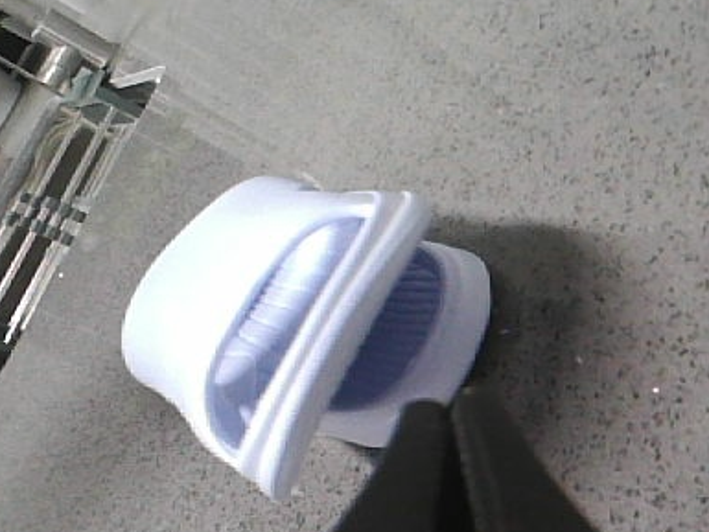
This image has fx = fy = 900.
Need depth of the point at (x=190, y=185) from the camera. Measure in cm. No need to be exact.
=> About 70 cm
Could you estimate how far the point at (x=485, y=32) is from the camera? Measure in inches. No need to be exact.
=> About 17 in
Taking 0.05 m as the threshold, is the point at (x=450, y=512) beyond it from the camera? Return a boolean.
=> True
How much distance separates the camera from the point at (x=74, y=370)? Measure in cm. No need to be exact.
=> About 71 cm
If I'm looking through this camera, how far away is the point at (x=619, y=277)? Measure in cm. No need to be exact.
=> About 29 cm
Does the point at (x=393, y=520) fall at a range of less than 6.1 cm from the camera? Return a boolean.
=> False
